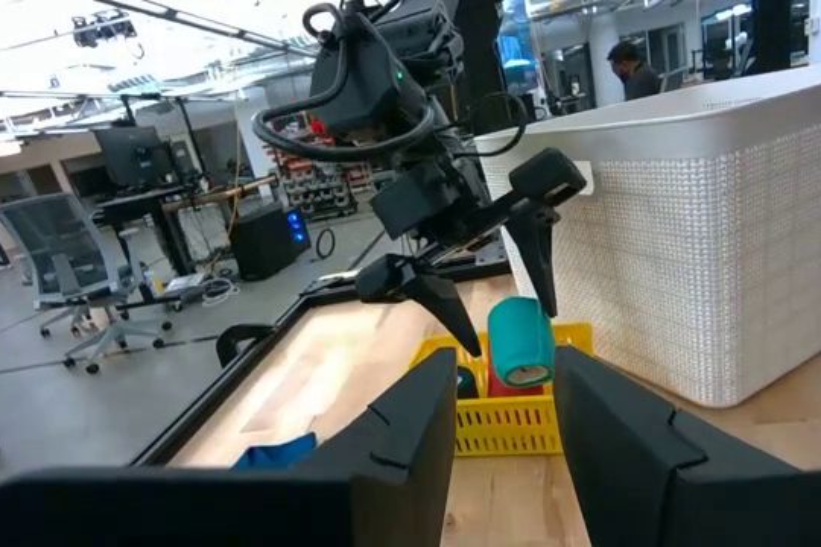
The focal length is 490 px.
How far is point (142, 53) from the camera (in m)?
4.85
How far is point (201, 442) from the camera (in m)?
0.50
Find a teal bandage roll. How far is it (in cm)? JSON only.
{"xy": [520, 341], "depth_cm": 34.8}
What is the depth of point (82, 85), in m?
4.79
